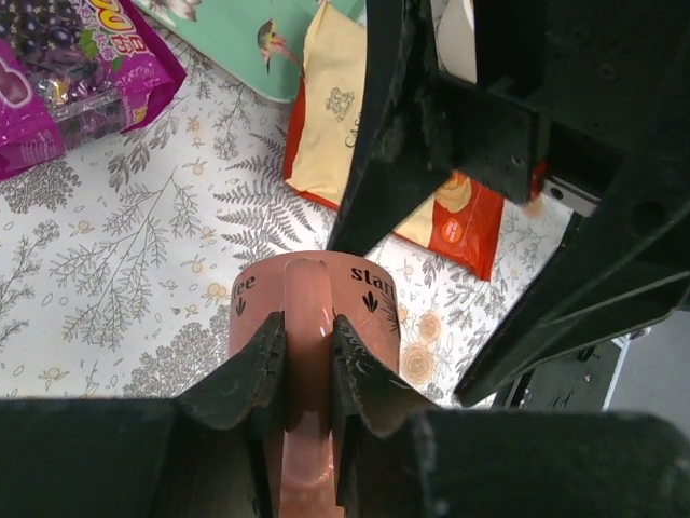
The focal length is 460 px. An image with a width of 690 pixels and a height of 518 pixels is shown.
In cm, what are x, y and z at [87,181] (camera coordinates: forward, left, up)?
(36.5, 21.1, 6.3)

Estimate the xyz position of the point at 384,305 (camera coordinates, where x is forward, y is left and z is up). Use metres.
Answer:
(0.168, -0.014, -0.017)

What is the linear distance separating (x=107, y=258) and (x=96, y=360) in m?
0.082

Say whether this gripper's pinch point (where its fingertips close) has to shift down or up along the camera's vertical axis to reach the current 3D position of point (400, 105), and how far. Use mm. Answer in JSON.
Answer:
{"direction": "up", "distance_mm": 75}

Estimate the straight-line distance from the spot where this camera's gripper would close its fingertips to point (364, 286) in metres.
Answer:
0.027

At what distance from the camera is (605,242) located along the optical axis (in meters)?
0.122

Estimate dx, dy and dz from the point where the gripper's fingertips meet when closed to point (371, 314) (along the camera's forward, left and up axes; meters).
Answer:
(0.012, -0.021, 0.001)

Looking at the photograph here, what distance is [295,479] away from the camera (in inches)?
4.97

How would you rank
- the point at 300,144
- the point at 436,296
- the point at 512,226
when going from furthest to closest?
the point at 512,226 → the point at 436,296 → the point at 300,144

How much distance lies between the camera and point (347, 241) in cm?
18.7

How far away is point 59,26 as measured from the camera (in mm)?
303

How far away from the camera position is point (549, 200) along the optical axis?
60.5cm

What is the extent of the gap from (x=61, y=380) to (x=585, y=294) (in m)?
0.358

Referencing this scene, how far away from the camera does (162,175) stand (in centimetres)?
39.4

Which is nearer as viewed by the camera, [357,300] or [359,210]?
[357,300]

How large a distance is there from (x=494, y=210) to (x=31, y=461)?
1.786 feet

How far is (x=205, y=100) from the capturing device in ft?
1.381

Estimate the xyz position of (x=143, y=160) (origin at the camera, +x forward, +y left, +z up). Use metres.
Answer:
(0.389, 0.174, 0.085)

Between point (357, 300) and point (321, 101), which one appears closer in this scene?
point (357, 300)

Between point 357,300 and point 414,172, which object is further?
point 414,172

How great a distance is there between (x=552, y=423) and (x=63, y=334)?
39.0 cm

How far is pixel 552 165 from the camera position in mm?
181

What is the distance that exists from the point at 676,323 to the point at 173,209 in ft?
2.300

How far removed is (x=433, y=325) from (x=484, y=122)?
0.348 meters

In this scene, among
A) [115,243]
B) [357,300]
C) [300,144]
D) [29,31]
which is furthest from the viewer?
[300,144]

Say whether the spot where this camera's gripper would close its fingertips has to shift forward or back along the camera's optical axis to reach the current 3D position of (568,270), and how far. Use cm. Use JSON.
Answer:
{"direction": "back", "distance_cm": 2.0}

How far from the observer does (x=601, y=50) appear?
0.415ft
